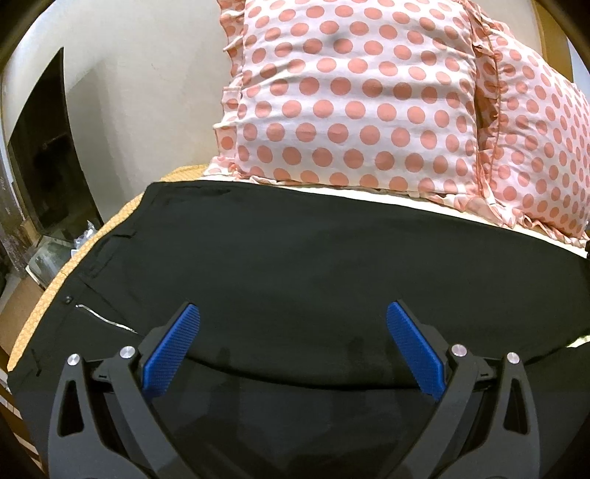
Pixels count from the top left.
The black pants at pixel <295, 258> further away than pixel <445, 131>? Nope
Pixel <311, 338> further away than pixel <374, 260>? Nope
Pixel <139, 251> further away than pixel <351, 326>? Yep
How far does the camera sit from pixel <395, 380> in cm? 10.8 centimeters
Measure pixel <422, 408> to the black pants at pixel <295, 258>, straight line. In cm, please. 15.3 centimeters
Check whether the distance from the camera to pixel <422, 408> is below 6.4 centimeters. Nope
